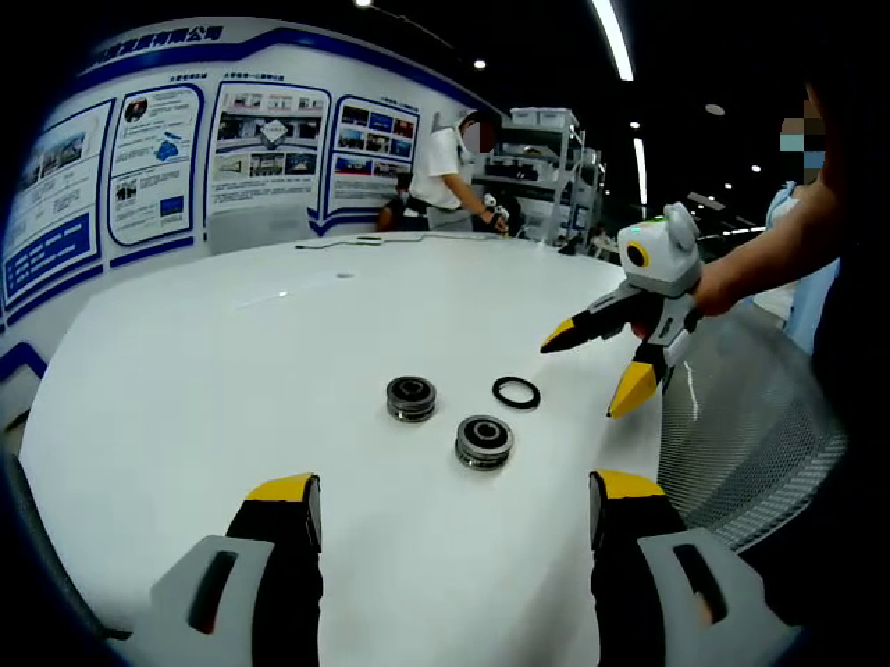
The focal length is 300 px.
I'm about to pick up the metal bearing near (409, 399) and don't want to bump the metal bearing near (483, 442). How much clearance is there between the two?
33 millimeters
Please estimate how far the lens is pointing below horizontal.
25 degrees
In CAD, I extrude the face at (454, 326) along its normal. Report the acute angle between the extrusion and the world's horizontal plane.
90 degrees
